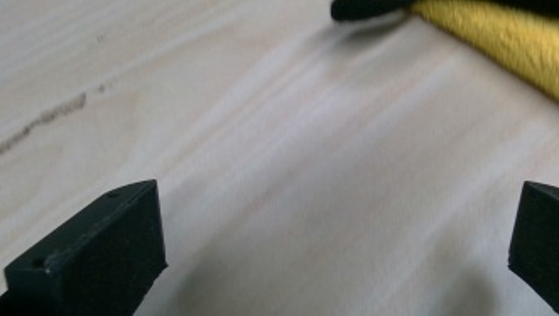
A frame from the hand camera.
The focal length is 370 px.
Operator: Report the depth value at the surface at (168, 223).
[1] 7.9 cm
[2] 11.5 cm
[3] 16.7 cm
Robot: 2
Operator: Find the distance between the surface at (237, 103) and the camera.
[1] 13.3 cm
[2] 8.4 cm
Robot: 1
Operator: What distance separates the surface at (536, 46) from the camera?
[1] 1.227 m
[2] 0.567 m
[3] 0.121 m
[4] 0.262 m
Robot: 3
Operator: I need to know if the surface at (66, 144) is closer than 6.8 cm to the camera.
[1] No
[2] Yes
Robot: 1
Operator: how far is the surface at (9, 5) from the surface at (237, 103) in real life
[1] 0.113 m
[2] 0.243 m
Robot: 1
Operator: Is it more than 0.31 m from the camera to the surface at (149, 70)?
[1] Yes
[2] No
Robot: 2
